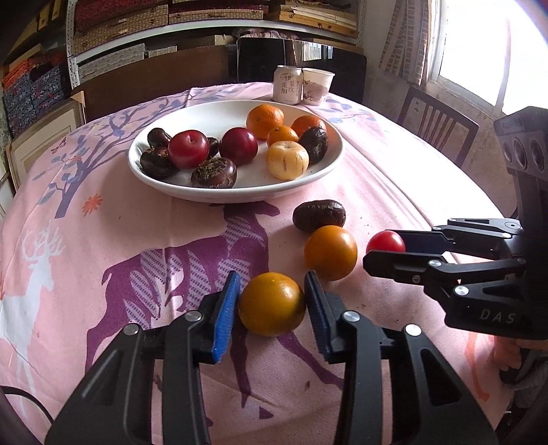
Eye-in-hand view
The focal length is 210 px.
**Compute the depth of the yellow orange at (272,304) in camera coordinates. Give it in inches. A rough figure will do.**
Around 4 in.

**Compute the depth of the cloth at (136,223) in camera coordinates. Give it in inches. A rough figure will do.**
Around 7 in.

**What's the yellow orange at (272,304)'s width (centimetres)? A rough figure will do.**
Around 4 cm, I'd say.

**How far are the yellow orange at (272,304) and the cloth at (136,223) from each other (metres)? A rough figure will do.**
Best guess: 0.15 m.

